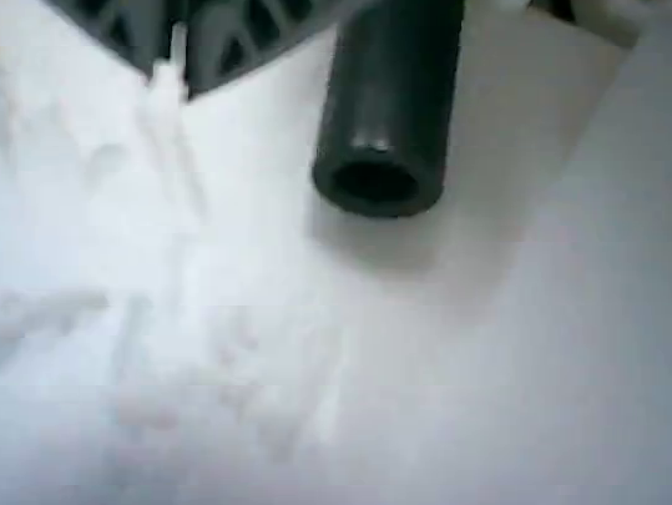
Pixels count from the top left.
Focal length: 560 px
The surface at [99, 144] appears at a camera distance of 16.5 cm.
Taking depth into account, the surface at [228, 192] and the surface at [301, 208] are 2.2 cm apart.
From the look of it, the surface at [10, 130] is 16.5 cm from the camera.
The distance between the lens and the surface at [228, 192] is 16.7 cm.
Along the camera's viewing axis, the surface at [294, 183] is 16.5 cm out.
The distance between the camera and the surface at [301, 208] comes out to 16.7 cm.
